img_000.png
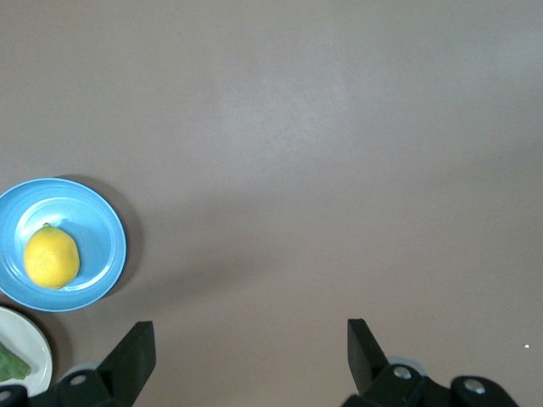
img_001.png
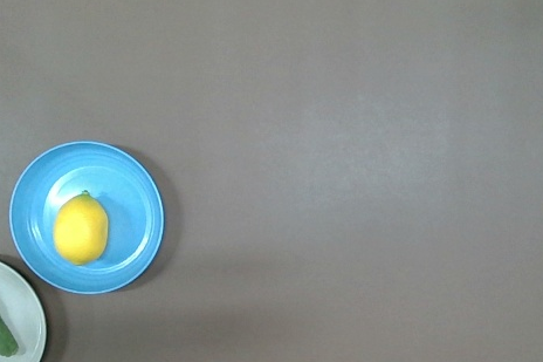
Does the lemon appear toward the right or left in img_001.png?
left
